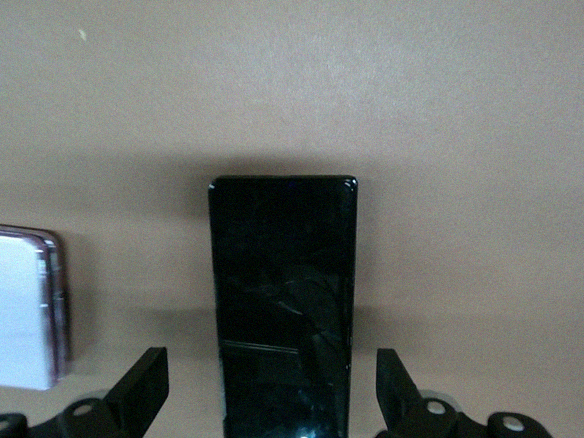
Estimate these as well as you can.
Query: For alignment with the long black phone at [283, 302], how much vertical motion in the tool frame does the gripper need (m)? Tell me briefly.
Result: 0.023 m up relative to the gripper axis.
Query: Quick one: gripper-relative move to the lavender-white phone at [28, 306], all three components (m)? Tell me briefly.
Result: 0.122 m left, 0.020 m up and 0.012 m forward in the hand's frame.
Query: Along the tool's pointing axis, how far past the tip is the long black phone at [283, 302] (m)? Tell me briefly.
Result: 0.009 m more.
